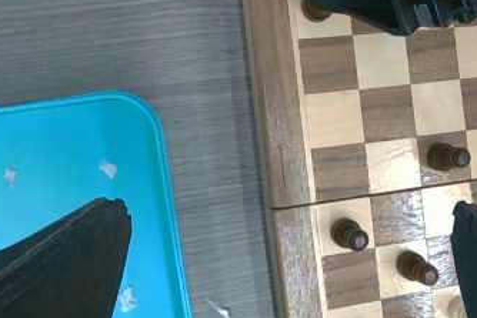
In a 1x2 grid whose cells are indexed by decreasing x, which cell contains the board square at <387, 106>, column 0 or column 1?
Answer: column 0
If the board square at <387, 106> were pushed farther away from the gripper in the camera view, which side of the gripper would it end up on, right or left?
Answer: right
